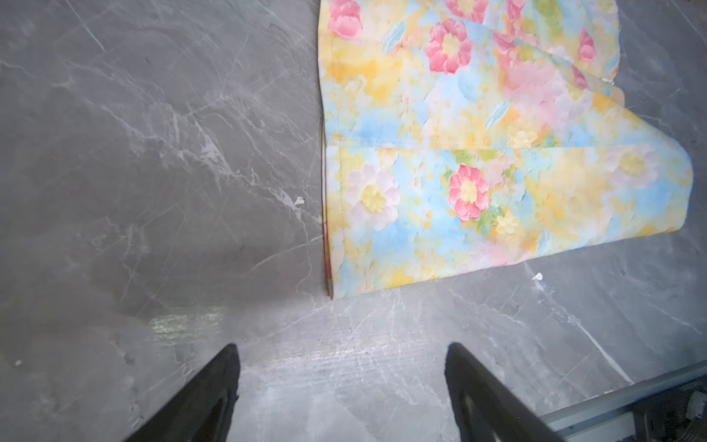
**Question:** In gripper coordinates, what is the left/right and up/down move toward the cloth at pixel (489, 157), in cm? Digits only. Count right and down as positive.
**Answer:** (13.8, -3.1)

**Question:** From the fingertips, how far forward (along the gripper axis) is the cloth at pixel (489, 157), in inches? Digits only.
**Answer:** 6.5

